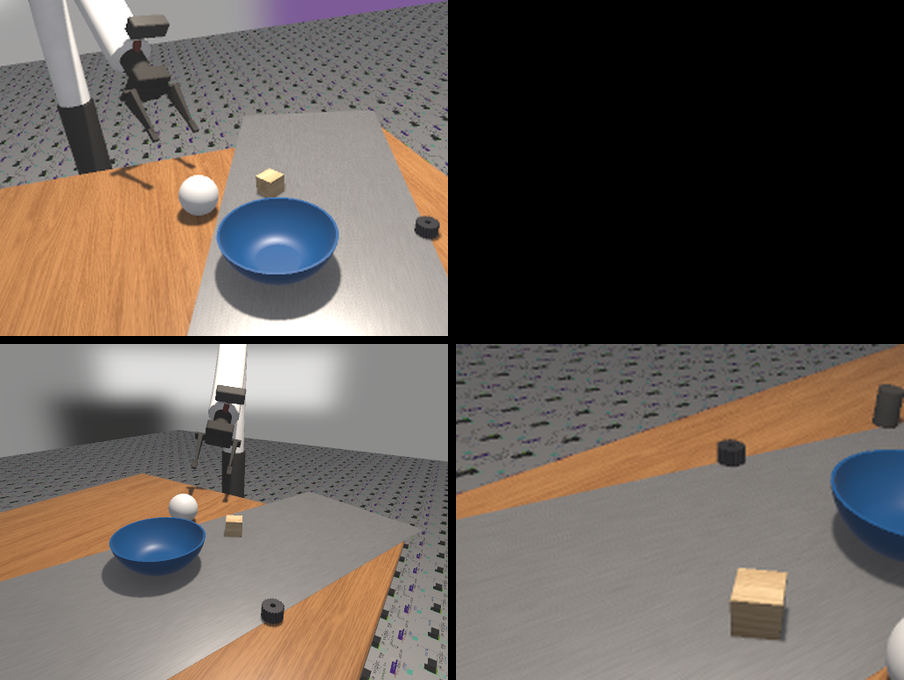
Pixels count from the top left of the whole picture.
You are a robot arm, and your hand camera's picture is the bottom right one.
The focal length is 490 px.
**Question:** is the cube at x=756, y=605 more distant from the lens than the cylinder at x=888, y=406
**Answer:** No

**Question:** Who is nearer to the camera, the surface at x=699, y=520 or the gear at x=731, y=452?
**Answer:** The surface at x=699, y=520 is in front.

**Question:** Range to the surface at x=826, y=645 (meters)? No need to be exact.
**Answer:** It's roughly 0.28m from the lens.

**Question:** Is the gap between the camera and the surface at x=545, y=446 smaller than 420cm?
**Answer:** Yes

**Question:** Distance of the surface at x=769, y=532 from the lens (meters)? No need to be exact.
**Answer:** I'd say 0.38m.

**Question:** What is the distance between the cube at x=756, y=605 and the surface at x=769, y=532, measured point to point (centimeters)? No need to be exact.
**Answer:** 12cm

